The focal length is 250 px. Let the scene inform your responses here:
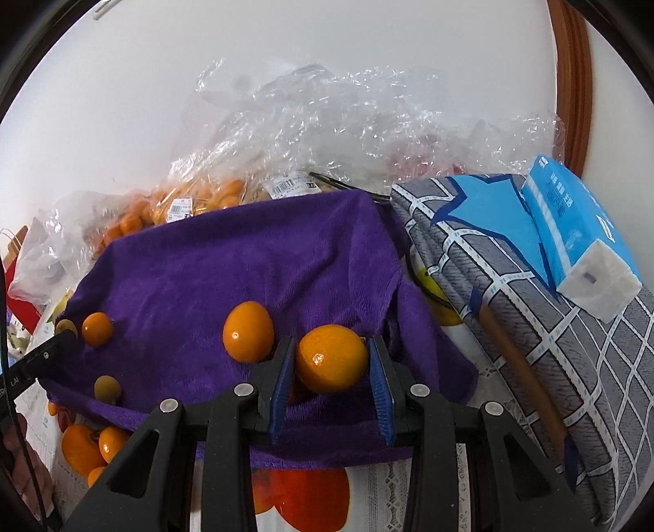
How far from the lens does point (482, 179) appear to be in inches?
8.21

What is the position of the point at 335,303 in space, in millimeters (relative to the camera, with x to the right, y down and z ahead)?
(3, 17, 175)

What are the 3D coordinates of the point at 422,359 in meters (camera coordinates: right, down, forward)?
(0.043, 0.038, 0.110)

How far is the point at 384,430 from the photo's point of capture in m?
0.072

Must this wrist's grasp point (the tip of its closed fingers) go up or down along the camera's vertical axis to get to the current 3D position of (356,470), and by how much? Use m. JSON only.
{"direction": "down", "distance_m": 0.062}

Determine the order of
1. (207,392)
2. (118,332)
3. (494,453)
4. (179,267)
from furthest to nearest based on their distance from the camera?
(179,267), (118,332), (207,392), (494,453)

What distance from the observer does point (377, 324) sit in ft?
0.428

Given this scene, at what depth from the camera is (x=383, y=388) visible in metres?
0.081

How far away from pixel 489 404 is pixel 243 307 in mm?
137

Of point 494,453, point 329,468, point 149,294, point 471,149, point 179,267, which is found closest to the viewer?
point 494,453

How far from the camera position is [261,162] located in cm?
29.2

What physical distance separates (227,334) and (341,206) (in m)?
0.148

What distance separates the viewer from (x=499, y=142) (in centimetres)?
27.6

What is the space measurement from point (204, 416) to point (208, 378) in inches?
3.39

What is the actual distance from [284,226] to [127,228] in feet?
0.936

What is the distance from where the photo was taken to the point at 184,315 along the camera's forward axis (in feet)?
0.597

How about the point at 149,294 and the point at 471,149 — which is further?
the point at 471,149

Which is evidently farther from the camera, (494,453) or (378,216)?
(378,216)

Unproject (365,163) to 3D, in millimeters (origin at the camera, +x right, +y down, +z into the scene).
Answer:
(39, -134, 267)

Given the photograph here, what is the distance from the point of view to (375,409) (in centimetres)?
11.6

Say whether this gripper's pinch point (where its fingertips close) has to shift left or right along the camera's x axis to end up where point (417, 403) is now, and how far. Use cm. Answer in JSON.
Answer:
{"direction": "right", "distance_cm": 2.6}

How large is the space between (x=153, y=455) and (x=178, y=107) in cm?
43.4

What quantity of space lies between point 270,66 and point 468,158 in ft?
0.981

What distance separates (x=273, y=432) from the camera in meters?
0.065

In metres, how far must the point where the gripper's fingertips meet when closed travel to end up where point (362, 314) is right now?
0.030

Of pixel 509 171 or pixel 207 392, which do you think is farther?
pixel 509 171

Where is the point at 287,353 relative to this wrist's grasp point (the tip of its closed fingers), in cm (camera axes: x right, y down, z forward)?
(-2.0, -0.5, -2.7)
